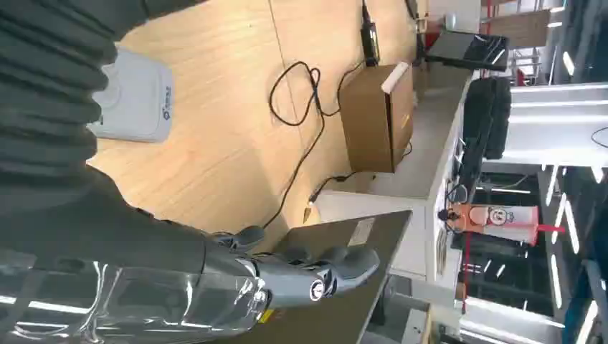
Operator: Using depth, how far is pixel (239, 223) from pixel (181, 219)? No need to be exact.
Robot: Around 101 millimetres, point to point.
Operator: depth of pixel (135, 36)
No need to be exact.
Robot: 290 millimetres, roughly.
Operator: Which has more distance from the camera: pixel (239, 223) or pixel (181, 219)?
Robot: Pixel (239, 223) is more distant.
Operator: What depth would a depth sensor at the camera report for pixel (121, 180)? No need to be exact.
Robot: Its depth is about 293 millimetres.
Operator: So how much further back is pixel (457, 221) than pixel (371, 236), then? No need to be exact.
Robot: 295 millimetres more distance.
